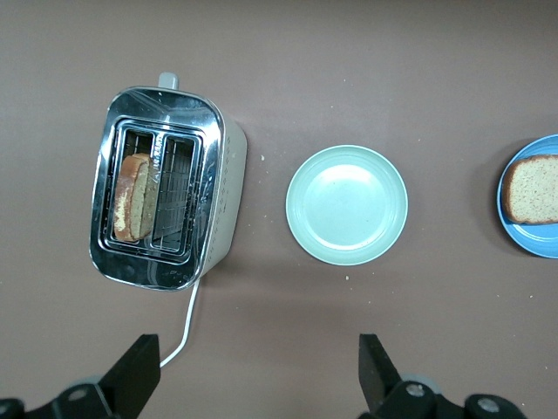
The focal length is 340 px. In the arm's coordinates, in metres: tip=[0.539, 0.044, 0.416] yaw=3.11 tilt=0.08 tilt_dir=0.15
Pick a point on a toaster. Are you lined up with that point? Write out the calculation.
Toaster: at (228, 175)
Going straight down, the gripper lands at: (296, 224)
Error right in the image ≈ -0.086 m
Error up in the image ≈ 0.084 m
Image right, in the arm's axes = (cos(yaw), sin(yaw)) = (cos(3.11), sin(3.11)) = (-1.000, 0.032)
Image up, in the arm's axes = (-sin(yaw), cos(yaw)) = (-0.032, -1.000)
Move = error right * image right + error up * image up = -0.086 * (-1.000, 0.032) + 0.084 * (-0.032, -1.000) = (0.083, -0.087) m
Goal = tip + move = (0.539, 0.044) + (0.083, -0.087) = (0.622, -0.043) m
Distance to move = sqrt(0.083^2 + (-0.087)^2) = 0.120 m
Lined up (within 0.02 m)? 0.120 >= 0.02, so no
